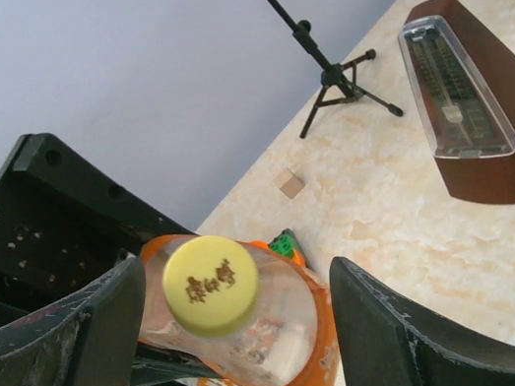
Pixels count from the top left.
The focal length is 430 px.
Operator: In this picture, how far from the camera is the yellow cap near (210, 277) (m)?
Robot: 0.125 m
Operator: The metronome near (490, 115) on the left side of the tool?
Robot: no
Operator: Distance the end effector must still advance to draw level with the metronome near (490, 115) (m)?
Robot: 0.211 m
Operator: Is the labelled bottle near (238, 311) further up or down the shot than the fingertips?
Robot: down
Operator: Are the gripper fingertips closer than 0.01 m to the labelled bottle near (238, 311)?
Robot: no
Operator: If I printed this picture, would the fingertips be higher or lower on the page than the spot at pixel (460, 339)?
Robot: higher
